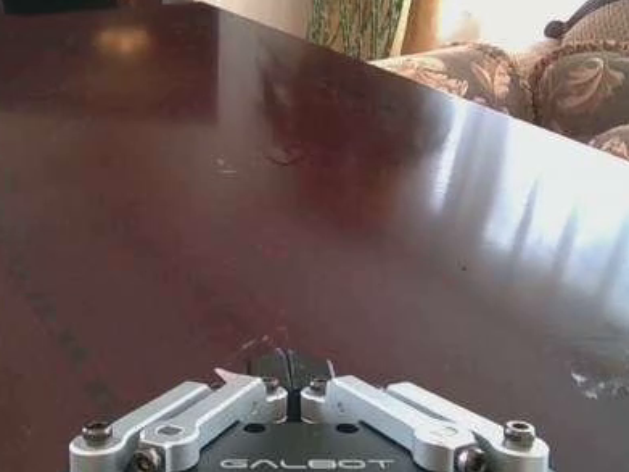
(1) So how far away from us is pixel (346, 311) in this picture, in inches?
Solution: That's 10.0 in.
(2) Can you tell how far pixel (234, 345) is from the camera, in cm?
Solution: It's about 23.1 cm away.
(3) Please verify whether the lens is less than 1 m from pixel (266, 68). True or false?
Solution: true
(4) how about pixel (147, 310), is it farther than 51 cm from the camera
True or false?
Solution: false
